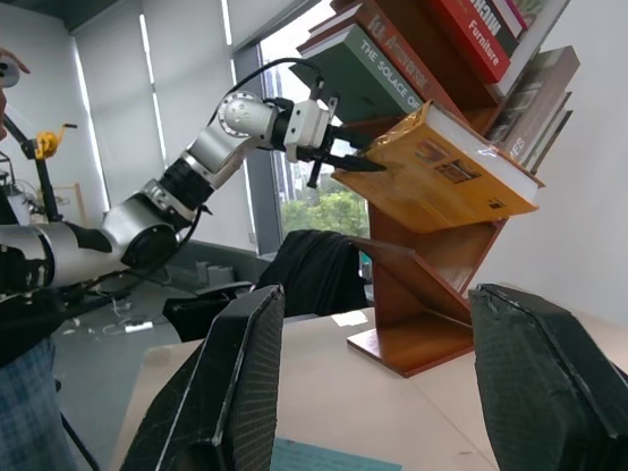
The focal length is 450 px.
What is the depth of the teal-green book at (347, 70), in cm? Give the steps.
Physical span ≈ 12.1 cm
Edges: (322, 41), (387, 116)
Apparent span = √((387 − 322)² + (116 − 41)²) = 99 px
Distance from the camera = focal length × physical span ÷ apparent span = 450 × 12.1 ÷ 99 = 55.0 cm
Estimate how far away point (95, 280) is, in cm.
48.9
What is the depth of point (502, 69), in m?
0.60
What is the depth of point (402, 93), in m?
0.55
